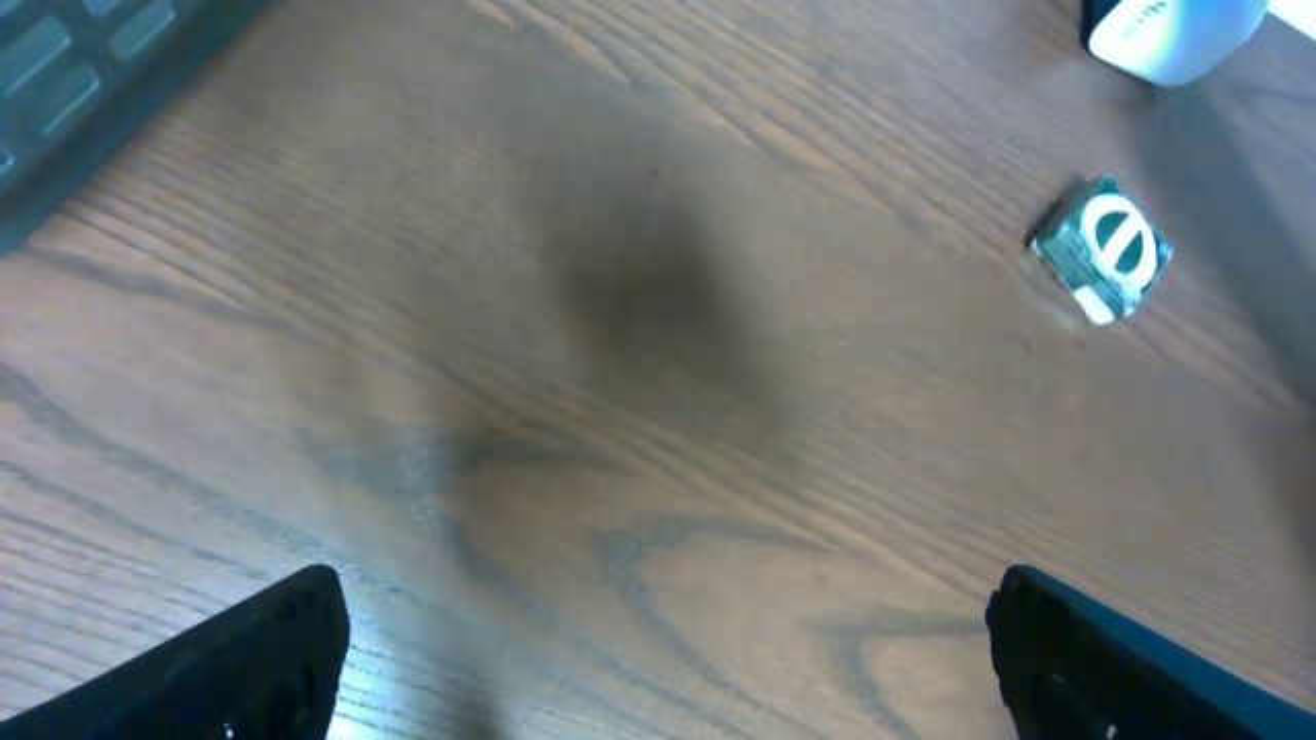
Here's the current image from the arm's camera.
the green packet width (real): 7 cm.
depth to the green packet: 37 cm.
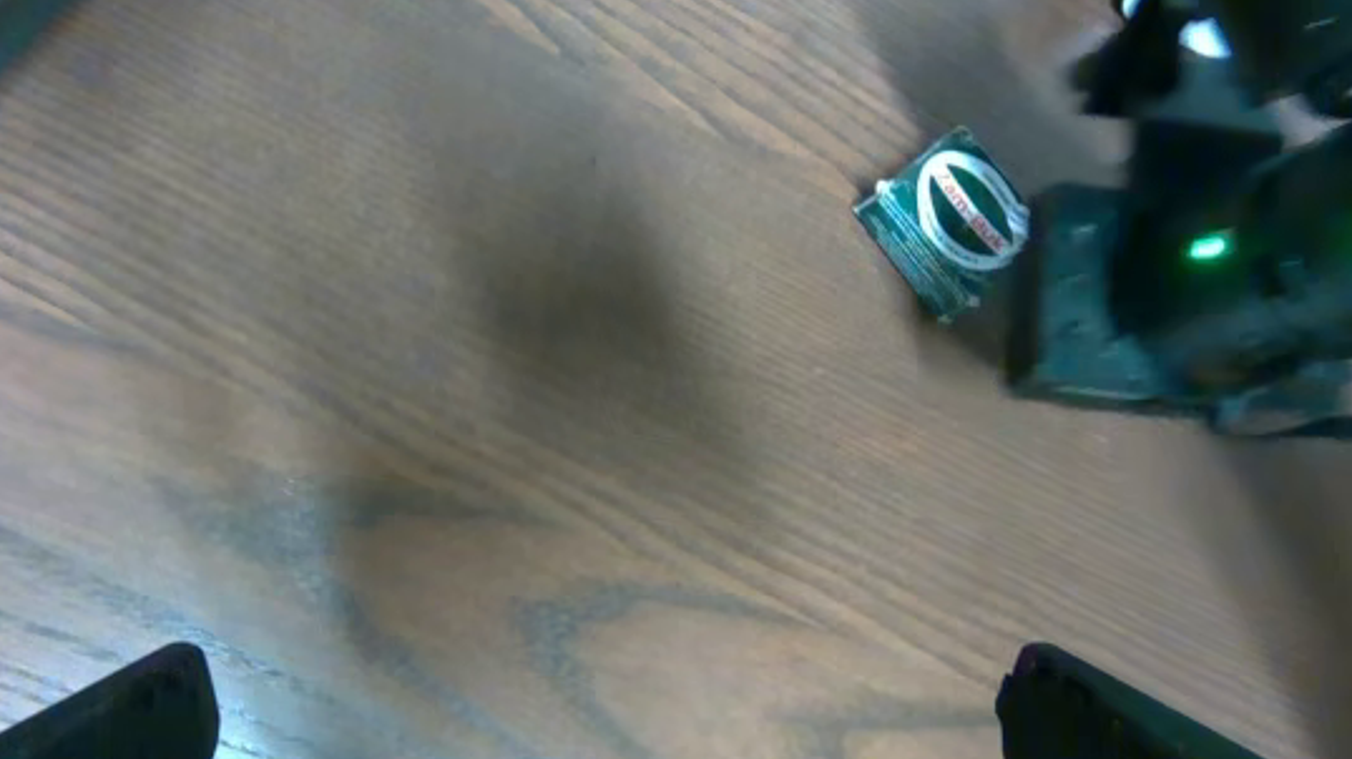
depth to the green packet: 34 cm.
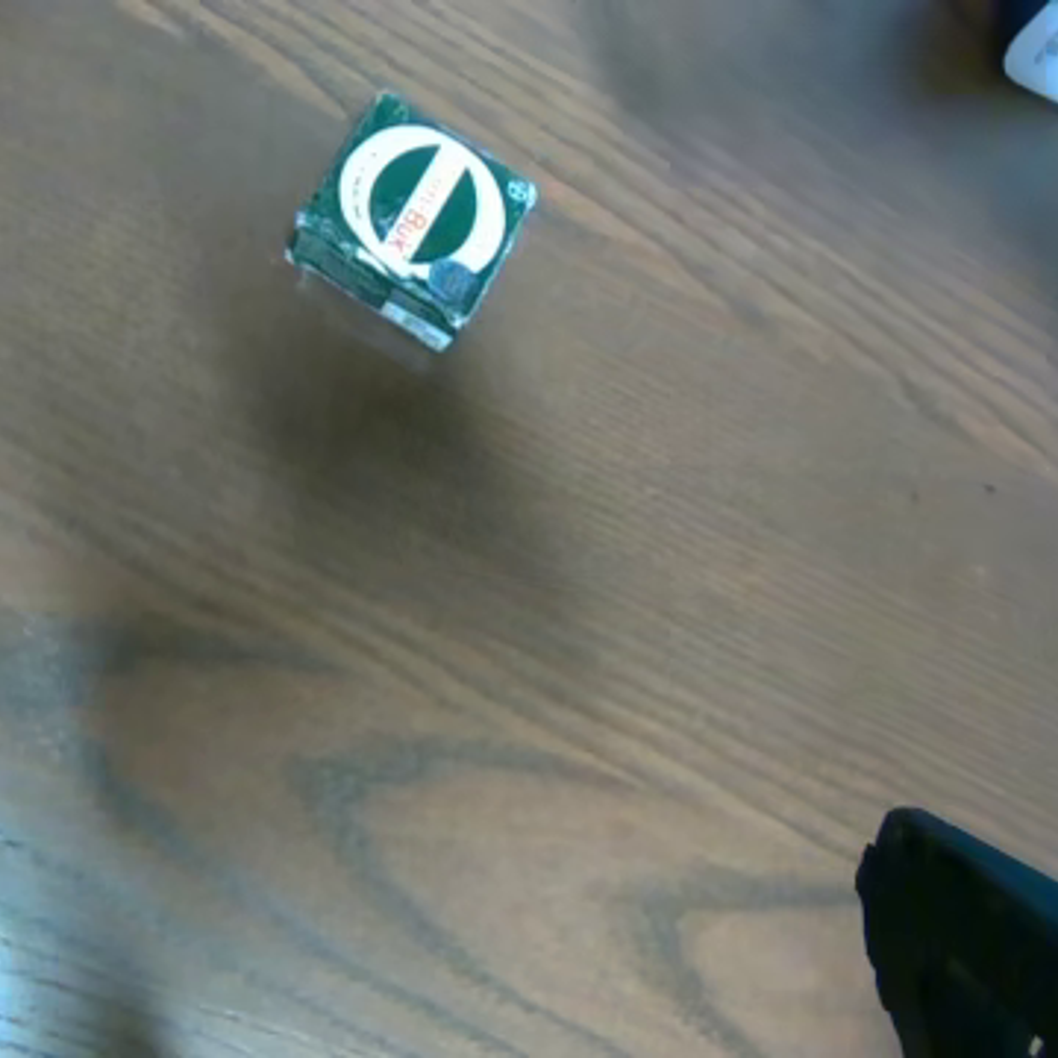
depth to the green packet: 30 cm.
